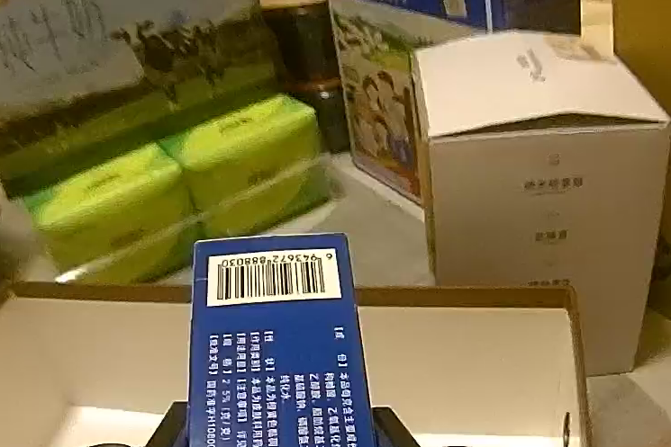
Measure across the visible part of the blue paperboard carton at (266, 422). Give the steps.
True size ≈ 3.4 cm
Edges: (188, 425), (371, 420)
Size in the image = sqrt((371 - 188)^2 + (425 - 420)^2) = 183 px
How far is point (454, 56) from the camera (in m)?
0.399
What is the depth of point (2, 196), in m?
0.673
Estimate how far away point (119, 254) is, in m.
0.557
